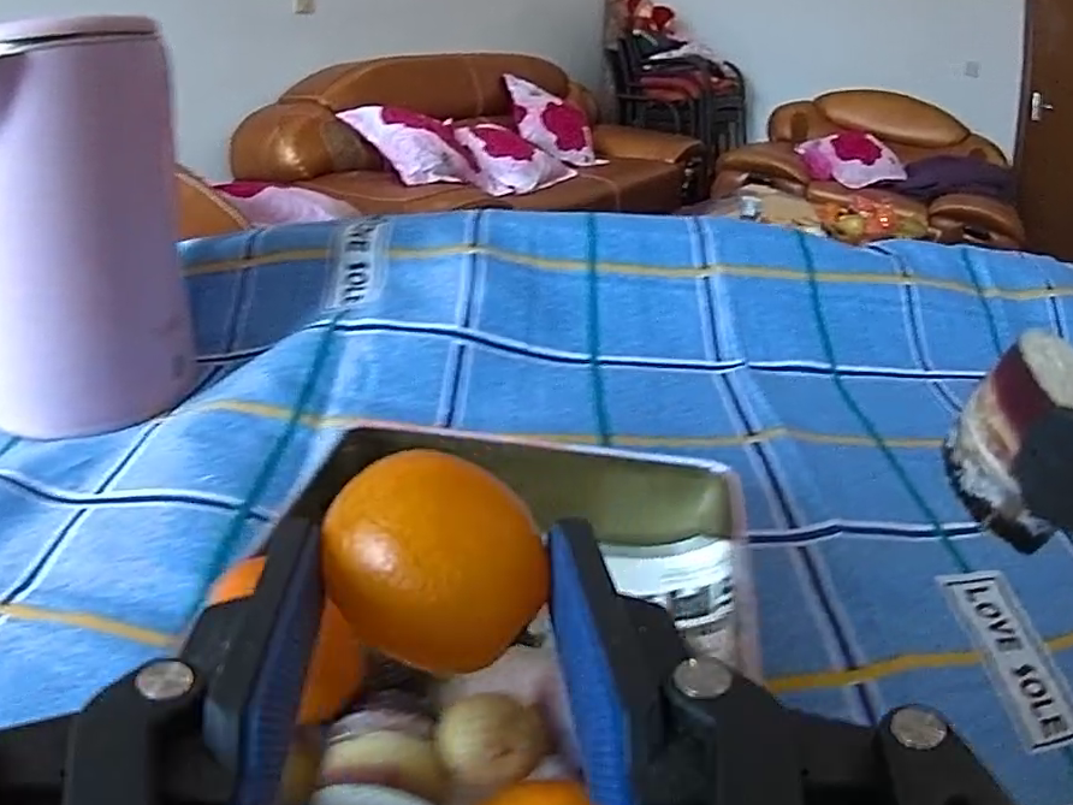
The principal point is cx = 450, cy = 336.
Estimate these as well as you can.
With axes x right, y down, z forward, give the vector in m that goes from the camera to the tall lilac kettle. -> (-0.177, -0.115, 0.300)
